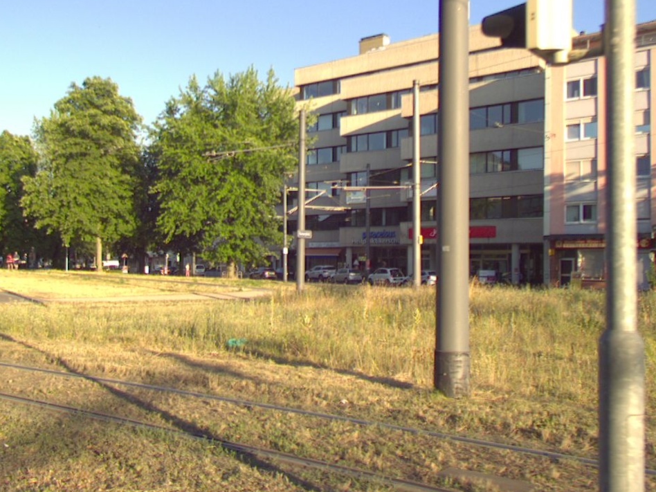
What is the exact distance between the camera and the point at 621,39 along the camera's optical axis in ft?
9.57

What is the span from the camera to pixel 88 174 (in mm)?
53061

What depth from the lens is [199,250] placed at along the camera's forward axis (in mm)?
61859

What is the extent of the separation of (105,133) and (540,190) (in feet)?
117

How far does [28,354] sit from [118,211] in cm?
4597

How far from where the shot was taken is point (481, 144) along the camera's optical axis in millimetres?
63056

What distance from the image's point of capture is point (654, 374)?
1006cm

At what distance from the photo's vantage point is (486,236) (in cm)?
6244

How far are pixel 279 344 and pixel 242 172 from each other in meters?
39.7

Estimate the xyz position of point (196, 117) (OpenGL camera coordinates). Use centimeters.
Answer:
(-1002, 953, -5184)

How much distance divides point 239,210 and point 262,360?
4080cm

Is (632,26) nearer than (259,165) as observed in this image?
Yes

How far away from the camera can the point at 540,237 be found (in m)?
60.2

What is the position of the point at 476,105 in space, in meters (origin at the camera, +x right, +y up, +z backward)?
(12.65, 11.98, -63.43)

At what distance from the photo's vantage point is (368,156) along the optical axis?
74345 millimetres

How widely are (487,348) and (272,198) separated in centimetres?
4009

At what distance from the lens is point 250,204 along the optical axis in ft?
170

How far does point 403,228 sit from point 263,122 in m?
20.1

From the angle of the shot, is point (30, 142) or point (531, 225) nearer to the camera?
point (531, 225)

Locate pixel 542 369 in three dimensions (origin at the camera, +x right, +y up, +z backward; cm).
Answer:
(301, -172, -1052)

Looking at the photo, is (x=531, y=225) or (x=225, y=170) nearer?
(x=225, y=170)

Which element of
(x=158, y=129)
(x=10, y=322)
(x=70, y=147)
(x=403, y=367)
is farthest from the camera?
(x=70, y=147)

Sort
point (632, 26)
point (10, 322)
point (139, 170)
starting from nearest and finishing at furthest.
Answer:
point (632, 26) < point (10, 322) < point (139, 170)
